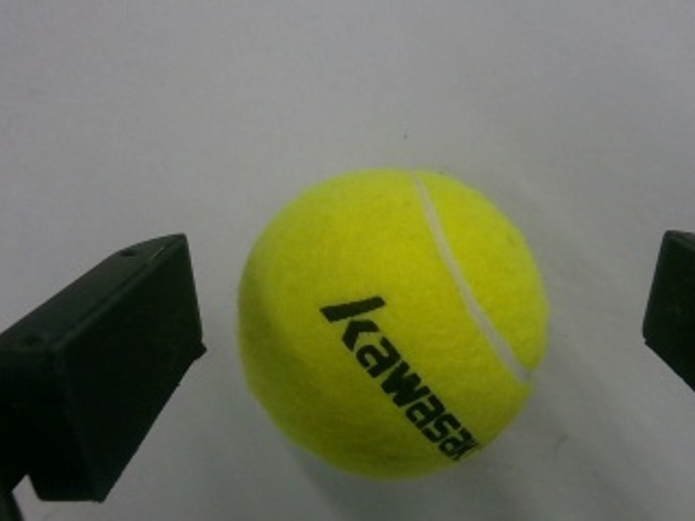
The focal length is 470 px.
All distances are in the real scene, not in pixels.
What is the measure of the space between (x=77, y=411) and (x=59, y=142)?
0.14 metres

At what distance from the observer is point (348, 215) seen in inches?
3.28

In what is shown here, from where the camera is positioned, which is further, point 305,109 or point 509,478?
point 305,109

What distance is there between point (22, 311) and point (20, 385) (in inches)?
4.56

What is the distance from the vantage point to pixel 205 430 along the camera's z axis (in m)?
0.14

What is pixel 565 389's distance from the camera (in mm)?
128

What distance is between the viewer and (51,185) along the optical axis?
16.8 centimetres

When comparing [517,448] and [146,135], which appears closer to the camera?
[517,448]

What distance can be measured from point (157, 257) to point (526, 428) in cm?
10.4

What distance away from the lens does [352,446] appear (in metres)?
0.08

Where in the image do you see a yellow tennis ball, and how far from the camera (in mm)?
(394, 322), 75 mm

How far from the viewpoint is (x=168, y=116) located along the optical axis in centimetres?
16.8

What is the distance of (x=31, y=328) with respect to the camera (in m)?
0.06

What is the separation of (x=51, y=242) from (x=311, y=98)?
0.10 meters

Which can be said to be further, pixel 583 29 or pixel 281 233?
pixel 583 29

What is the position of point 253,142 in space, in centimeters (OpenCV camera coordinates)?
(-3.1, -4.0, 16.1)

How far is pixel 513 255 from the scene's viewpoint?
8.5cm

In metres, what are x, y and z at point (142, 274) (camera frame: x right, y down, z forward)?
(-0.032, 0.002, 0.078)
